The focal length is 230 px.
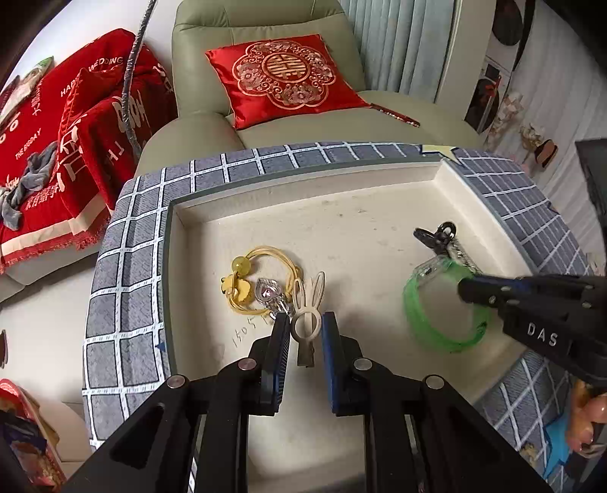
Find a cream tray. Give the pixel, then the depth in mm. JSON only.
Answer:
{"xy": [342, 212], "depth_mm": 203}

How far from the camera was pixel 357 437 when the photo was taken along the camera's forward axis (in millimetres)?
107

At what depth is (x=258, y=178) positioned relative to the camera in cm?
18.4

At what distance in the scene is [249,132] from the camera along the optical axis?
0.52 m

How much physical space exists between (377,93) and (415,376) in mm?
935

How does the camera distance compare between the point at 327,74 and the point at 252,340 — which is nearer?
the point at 252,340

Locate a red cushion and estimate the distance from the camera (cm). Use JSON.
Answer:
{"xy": [285, 76], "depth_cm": 51.7}

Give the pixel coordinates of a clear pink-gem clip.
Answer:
(271, 298)

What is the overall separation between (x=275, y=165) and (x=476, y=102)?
5.177ft

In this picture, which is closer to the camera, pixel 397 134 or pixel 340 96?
pixel 397 134

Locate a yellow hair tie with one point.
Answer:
(239, 290)

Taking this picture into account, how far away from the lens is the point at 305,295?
138 millimetres

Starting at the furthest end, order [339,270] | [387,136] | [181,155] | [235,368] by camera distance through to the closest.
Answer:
[387,136], [181,155], [339,270], [235,368]

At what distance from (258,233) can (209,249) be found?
0.04m

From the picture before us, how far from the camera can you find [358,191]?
222 millimetres

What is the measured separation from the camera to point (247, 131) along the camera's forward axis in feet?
1.73

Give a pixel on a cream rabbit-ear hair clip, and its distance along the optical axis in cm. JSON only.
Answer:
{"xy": [309, 307], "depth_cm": 13.0}

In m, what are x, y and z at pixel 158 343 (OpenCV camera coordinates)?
(-0.105, 0.060, 0.135)

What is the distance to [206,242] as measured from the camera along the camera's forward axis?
179 millimetres

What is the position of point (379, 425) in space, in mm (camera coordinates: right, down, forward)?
(19, 44, 48)

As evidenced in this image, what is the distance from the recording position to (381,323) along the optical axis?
0.15 metres

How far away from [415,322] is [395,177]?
15.7 cm
